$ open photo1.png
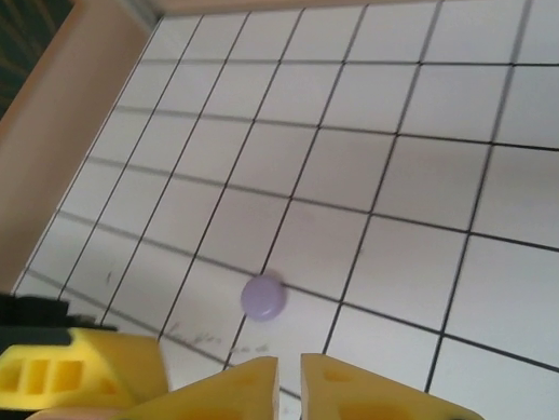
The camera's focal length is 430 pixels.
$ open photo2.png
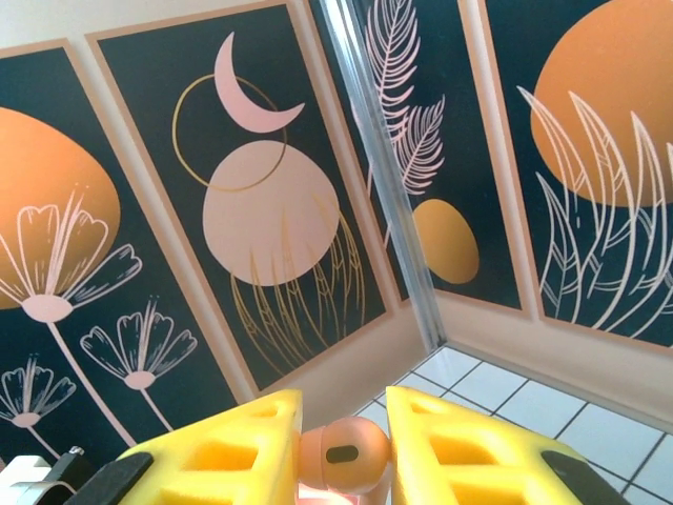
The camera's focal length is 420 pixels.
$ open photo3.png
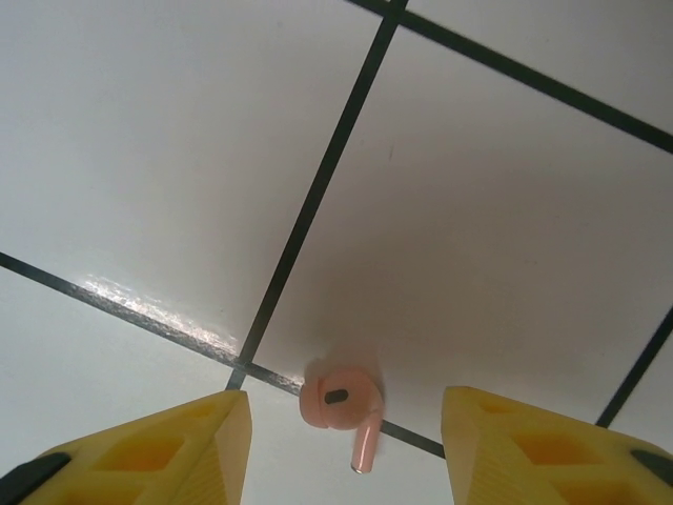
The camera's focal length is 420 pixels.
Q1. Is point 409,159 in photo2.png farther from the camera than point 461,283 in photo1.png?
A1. Yes

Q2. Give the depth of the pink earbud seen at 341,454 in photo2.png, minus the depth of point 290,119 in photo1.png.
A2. -47.3 centimetres

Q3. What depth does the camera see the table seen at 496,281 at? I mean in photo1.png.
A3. 37.9 centimetres

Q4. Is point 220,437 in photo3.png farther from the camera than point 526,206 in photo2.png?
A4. No

